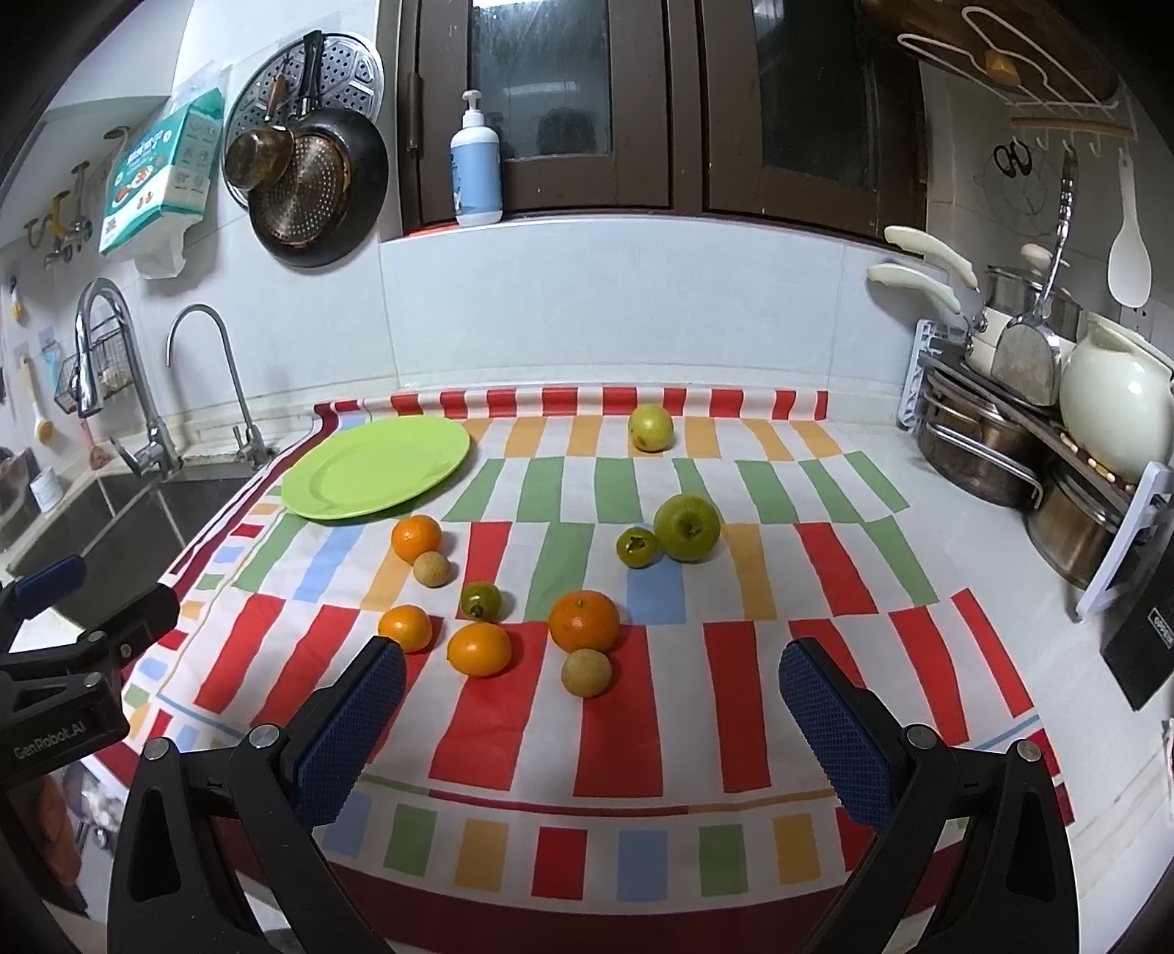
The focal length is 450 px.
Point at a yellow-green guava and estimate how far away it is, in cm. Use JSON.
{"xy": [649, 428], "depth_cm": 46.3}
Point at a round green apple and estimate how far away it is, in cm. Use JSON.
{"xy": [687, 527], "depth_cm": 31.9}
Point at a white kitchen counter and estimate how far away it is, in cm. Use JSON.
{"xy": [976, 588], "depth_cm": 28.7}
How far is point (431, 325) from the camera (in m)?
0.53
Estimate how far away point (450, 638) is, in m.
0.28
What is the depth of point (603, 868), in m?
0.16
